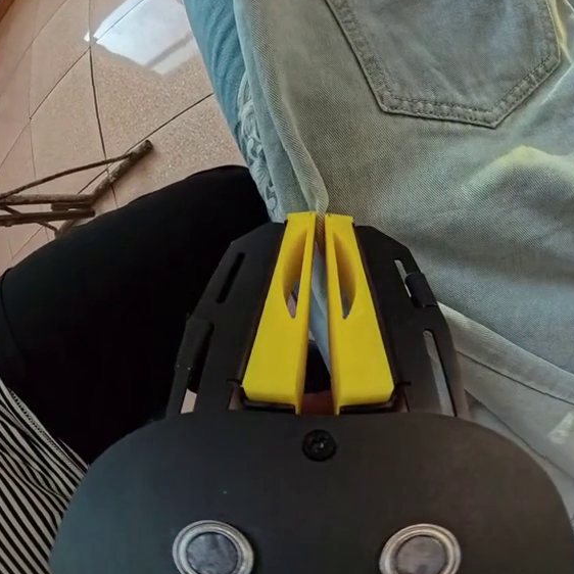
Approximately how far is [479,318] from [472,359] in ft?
0.125

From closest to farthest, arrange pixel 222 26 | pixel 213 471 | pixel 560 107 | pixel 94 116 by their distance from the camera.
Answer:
pixel 213 471, pixel 560 107, pixel 222 26, pixel 94 116

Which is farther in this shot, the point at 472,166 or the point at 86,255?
the point at 86,255

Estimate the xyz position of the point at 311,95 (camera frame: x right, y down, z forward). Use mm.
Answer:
(18, -163, 210)

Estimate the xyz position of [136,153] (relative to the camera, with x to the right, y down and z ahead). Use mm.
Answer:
(-653, -525, 1041)

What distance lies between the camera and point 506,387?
0.226 m

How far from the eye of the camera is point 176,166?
1.015m

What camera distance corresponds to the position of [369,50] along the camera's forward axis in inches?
7.33

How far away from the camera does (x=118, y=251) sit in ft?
0.842

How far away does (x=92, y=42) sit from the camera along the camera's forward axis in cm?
99.2

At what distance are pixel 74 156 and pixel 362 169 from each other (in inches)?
63.96

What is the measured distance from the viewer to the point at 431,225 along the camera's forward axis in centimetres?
22.5

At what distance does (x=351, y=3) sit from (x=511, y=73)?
163 millimetres

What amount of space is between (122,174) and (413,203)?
4.234 feet

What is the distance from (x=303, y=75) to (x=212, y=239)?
17.7 cm

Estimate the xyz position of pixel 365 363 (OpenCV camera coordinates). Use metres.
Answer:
(0.019, 0.019, 0.070)

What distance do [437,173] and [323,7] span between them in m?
0.189

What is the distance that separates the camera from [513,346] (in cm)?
20.9

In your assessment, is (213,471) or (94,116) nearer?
(213,471)

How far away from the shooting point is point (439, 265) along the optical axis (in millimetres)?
234

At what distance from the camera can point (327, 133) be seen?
0.718 feet

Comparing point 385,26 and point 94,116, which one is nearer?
point 385,26

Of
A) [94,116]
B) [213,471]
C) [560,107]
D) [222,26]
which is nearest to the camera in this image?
[213,471]
